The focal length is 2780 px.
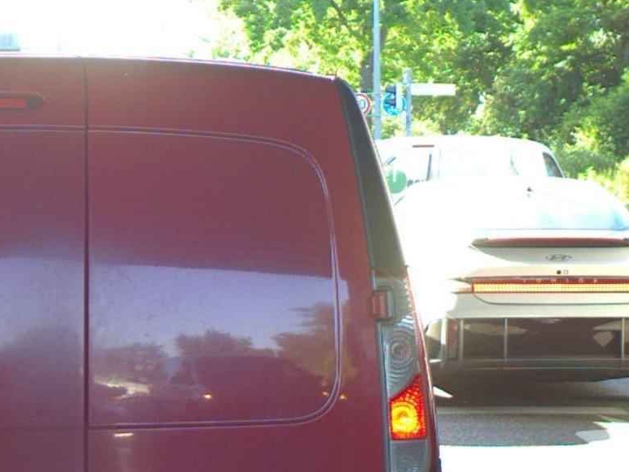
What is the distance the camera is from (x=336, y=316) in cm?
515

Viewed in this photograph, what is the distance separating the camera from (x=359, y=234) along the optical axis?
520 centimetres

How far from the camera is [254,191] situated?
16.9 ft

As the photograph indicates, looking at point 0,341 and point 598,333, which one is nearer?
point 0,341

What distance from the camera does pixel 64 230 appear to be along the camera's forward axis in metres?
5.07

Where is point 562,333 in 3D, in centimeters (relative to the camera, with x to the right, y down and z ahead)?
(156, 61, 1768)

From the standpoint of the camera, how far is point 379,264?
5193 millimetres

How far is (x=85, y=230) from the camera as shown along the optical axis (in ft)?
16.7

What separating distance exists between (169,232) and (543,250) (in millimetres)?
12758

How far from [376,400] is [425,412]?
6.0 inches

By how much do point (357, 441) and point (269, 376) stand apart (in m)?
0.21

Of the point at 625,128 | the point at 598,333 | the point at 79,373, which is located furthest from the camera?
the point at 625,128

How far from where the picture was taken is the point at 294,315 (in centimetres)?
514

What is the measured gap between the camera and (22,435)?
5067mm

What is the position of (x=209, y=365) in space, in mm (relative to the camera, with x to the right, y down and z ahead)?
(-191, 234, 5054)

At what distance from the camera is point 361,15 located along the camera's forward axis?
3036 inches

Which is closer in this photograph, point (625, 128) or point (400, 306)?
point (400, 306)

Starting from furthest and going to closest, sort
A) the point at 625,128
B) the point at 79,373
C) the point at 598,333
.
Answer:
the point at 625,128 → the point at 598,333 → the point at 79,373

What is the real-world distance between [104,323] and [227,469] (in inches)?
13.8

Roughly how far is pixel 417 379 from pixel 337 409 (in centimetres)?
16

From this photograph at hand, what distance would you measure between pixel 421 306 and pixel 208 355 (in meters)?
0.42

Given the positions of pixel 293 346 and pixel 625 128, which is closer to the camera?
pixel 293 346

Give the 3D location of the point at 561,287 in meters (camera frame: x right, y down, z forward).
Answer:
(1.55, 0.32, 17.66)
